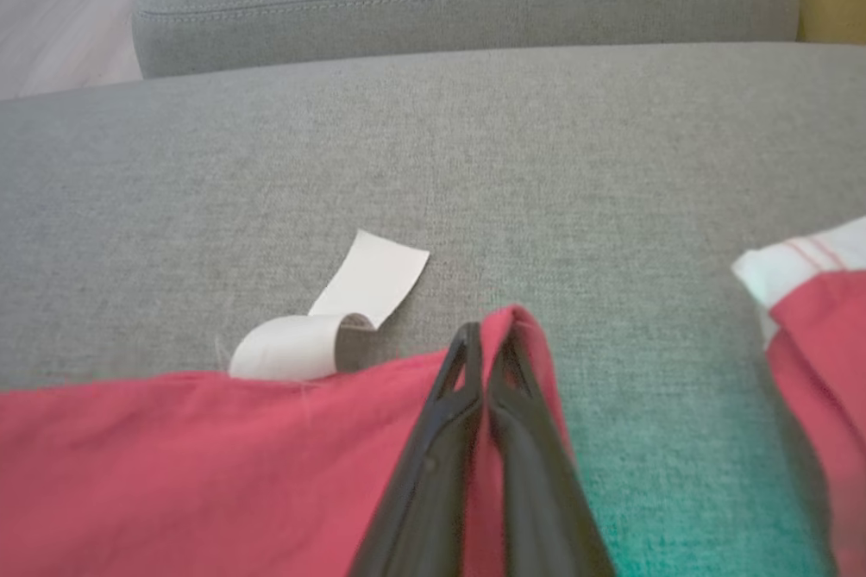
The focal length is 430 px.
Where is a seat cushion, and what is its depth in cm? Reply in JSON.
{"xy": [239, 13], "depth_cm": 30.1}
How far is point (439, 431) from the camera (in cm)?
7.2
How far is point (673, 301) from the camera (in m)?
0.12
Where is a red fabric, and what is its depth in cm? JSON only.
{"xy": [178, 474], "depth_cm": 9.8}
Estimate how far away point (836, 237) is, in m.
0.09
